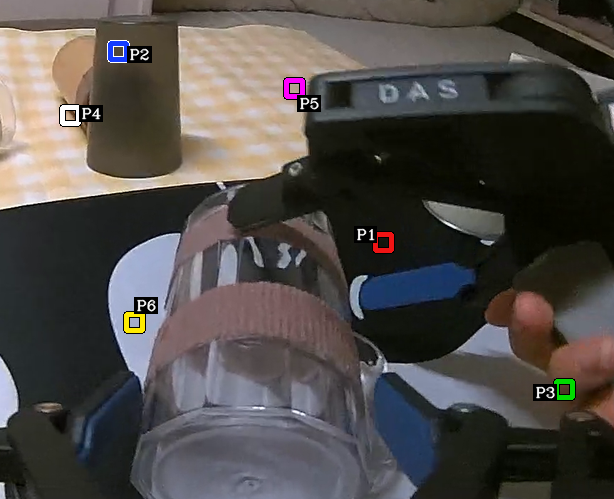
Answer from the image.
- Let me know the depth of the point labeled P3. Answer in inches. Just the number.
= 5.9
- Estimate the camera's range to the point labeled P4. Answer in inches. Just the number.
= 17.8
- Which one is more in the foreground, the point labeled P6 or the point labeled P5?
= point labeled P6
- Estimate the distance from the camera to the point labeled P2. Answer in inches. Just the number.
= 13.1
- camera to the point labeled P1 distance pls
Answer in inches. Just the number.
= 14.6
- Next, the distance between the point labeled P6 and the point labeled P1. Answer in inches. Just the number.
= 7.4
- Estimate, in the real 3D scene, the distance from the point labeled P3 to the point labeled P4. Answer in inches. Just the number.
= 18.1
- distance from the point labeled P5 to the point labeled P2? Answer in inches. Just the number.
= 11.9
